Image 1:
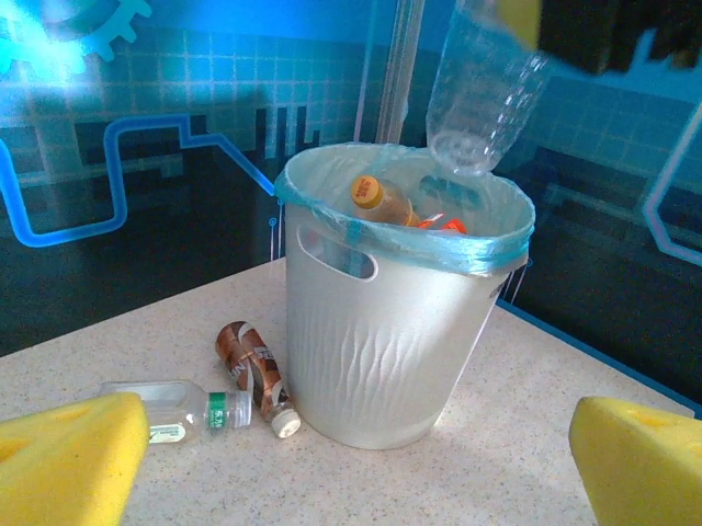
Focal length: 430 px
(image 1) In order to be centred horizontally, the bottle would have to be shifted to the right.
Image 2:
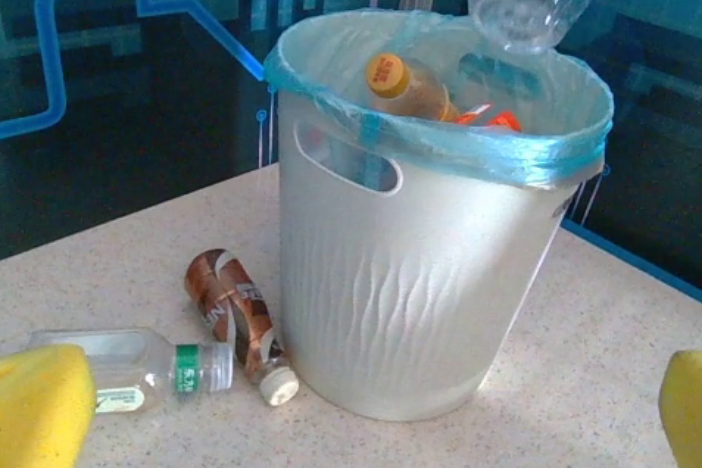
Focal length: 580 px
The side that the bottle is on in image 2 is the left.
